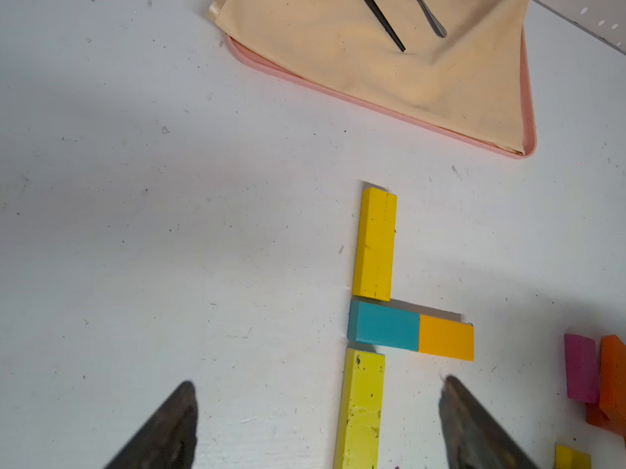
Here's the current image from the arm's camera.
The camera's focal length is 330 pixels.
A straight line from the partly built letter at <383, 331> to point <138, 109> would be 0.250 meters long.
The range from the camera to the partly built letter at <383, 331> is 0.276 meters.
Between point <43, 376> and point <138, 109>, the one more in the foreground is point <43, 376>.
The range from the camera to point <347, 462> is 0.249 meters.
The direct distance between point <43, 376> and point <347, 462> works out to 0.201 meters.
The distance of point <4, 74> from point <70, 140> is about 0.058 meters.
